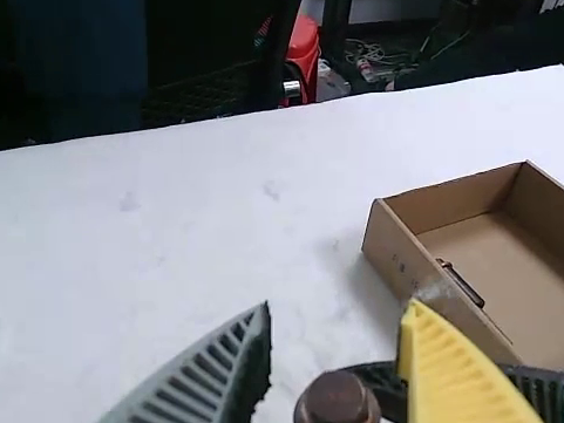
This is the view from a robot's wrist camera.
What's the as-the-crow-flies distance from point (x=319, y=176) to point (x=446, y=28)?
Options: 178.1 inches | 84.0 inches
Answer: 84.0 inches
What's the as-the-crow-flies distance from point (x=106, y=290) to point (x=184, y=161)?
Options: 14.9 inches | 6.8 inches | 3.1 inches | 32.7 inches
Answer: 6.8 inches
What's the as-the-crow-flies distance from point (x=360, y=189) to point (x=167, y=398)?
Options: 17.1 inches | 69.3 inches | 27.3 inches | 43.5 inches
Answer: 17.1 inches
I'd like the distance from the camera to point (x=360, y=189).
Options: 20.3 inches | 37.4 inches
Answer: 20.3 inches
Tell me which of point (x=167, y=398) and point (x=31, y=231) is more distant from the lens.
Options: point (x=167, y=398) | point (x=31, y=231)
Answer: point (x=31, y=231)
